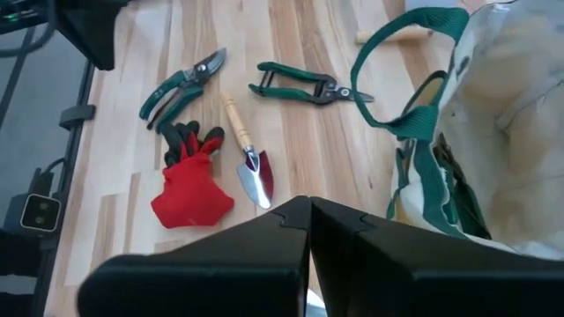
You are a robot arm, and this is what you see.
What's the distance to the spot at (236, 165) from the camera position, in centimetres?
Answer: 37.3 centimetres
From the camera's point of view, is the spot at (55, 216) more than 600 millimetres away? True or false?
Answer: False
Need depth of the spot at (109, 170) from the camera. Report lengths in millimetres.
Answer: 410 millimetres
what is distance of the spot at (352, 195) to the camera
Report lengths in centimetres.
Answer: 33.0 centimetres
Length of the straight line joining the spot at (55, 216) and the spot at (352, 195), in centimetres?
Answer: 38.9 centimetres
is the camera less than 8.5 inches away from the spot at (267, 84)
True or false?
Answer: False
